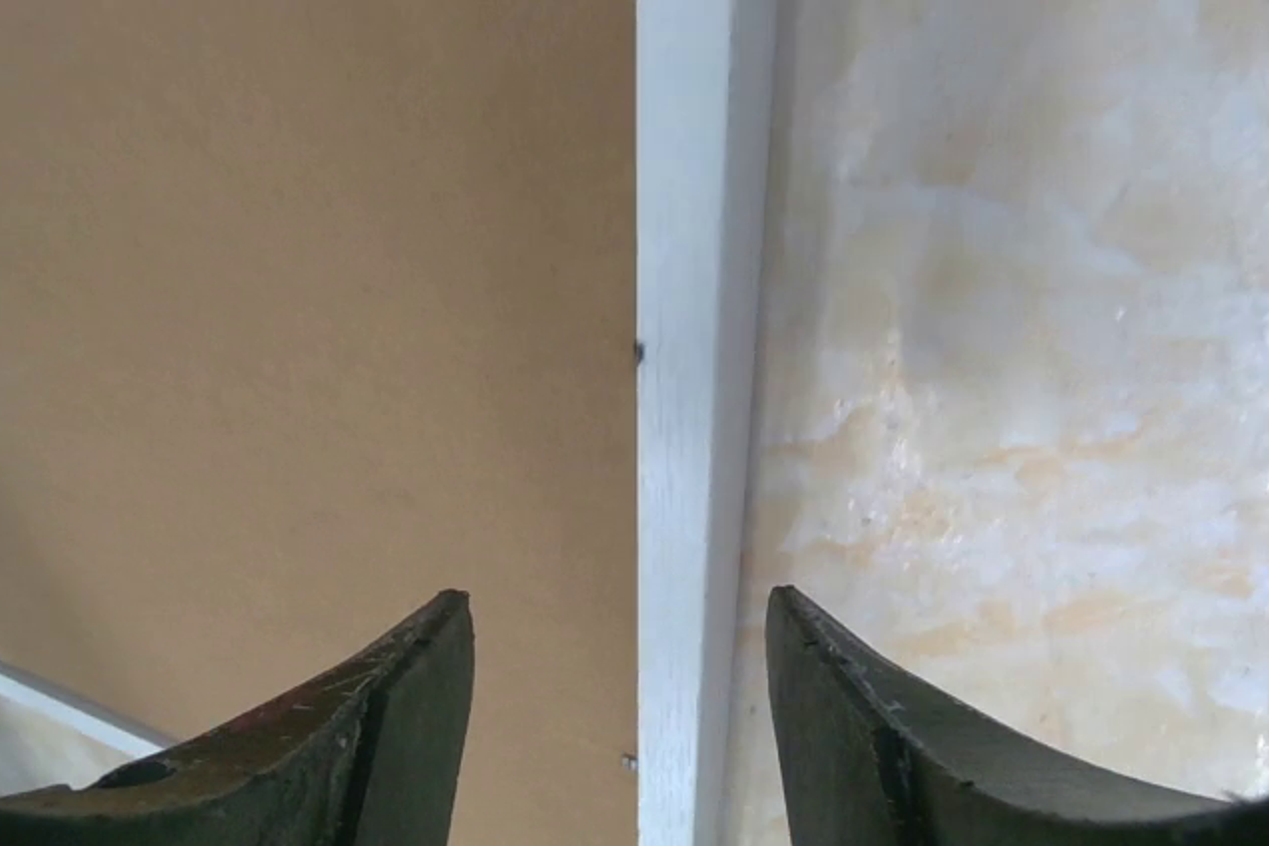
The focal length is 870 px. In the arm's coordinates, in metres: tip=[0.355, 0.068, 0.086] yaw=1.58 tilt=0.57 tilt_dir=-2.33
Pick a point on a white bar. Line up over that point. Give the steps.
White bar: pixel (707, 38)
Spot straight below the gripper: (733, 463)
Error right in the picture ≈ -0.007 m
Error up in the picture ≈ 0.086 m
Picture right, in the arm's axes = (cos(yaw), sin(yaw)) = (cos(1.58), sin(1.58)) = (-0.009, 1.000)
Picture up, in the arm's axes = (-sin(yaw), cos(yaw)) = (-1.000, -0.009)
Move = error right · picture right + error up · picture up = -0.007 · (-0.009, 1.000) + 0.086 · (-1.000, -0.009) = (-0.086, -0.008) m
Goal = tip + move = (0.355, 0.068) + (-0.086, -0.008) = (0.269, 0.060) m
Distance to move = √((-0.086)² + (-0.008)²) = 0.086 m
Lined up already (within 0.02 m)? 0.086 ≥ 0.02, so no
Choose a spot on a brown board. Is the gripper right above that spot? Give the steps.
Brown board: pixel (214, 238)
Spot straight below the gripper: (733, 463)
Error right in the picture ≈ -0.153 m
Error up in the picture ≈ 0.036 m
Picture right, in the arm's axes = (cos(yaw), sin(yaw)) = (cos(1.58), sin(1.58)) = (-0.009, 1.000)
Picture up, in the arm's axes = (-sin(yaw), cos(yaw)) = (-1.000, -0.009)
Move = error right · picture right + error up · picture up = -0.153 · (-0.009, 1.000) + 0.036 · (-1.000, -0.009) = (-0.035, -0.153) m
Goal = tip + move = (0.355, 0.068) + (-0.035, -0.153) = (0.320, -0.085) m
Distance to move = √((-0.035)² + (-0.153)²) = 0.157 m
Lined up (within 0.02 m)? 0.157 ≥ 0.02, so no
